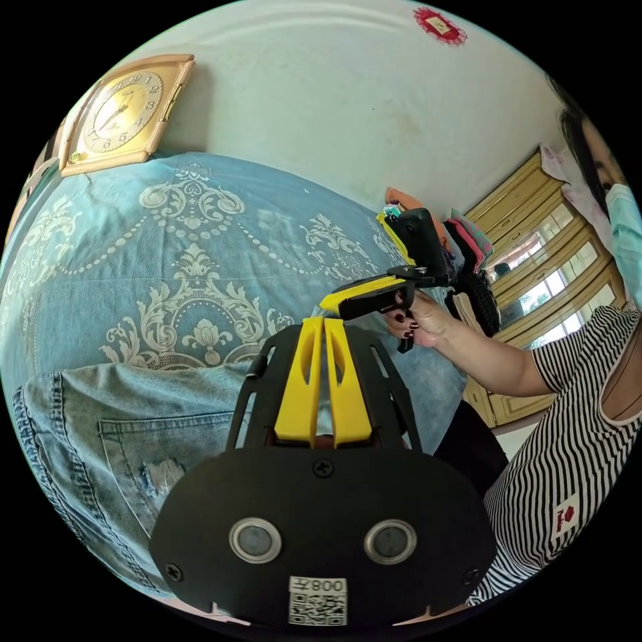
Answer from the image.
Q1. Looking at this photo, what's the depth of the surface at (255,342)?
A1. About 0.299 m

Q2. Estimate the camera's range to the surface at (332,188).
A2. About 0.858 m

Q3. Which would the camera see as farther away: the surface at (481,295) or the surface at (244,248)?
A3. The surface at (481,295)

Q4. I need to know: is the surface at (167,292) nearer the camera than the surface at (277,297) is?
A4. Yes

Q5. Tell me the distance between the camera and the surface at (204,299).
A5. About 0.278 m

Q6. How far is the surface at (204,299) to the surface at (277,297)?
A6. About 0.141 m

